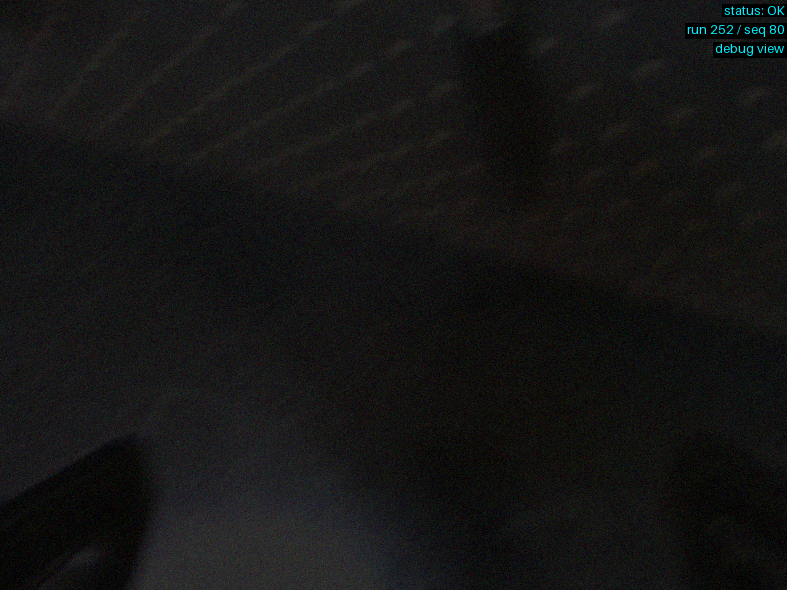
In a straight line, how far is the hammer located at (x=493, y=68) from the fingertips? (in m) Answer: Approximately 0.100 meters.
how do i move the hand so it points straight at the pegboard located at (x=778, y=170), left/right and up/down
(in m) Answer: Right 0.099 meters; up 0.020 meters.
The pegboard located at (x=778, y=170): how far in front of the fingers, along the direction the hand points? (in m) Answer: Approximately 0.085 meters.
